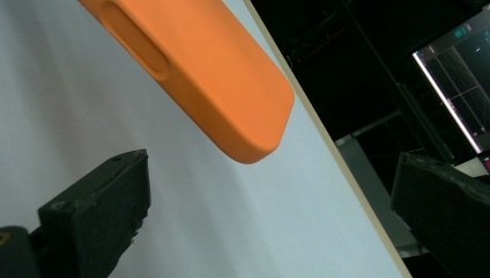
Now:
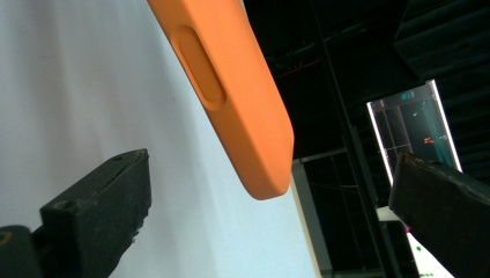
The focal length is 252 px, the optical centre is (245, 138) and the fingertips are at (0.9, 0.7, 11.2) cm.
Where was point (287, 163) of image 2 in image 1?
[280, 121]
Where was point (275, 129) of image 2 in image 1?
[256, 88]
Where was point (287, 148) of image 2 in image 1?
[280, 106]
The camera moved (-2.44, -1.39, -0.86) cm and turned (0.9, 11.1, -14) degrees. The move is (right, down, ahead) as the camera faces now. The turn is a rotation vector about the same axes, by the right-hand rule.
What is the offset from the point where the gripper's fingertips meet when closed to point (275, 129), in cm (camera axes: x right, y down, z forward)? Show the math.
Match in image 1: (256, 88)
Lens distortion: small
With the camera's turn undone = (256, 88) rotated by (-0.9, -11.1, 14) degrees = (219, 90)
Parallax in x = 219 - 275 = -56 px
Pixels from centre = 219 - 245 = -26 px
Depth = (focal length * move right - pixels from centre * move ahead) / parallax = (252 * (-2.44) - (-26) * (-0.86)) / (-56) = (-614.88 - 22.36) / (-56) = -637.24 / (-56) = 11.4 cm
Right of the camera = (x - centre x) * depth / focal length = (275 - 245) * 11.4 / 252 = 1.4 cm
Down from the camera = (y - centre y) * depth / focal length = (129 - 138) * 11.4 / 252 = -0.4 cm
Offset = (right, down, depth) - fingertips = (1.4, -0.4, 11.4) - (0.9, 0.7, 11.2) = (0.5, -1.1, 0.2) cm
If I closed now, would that point be between the fingertips? yes
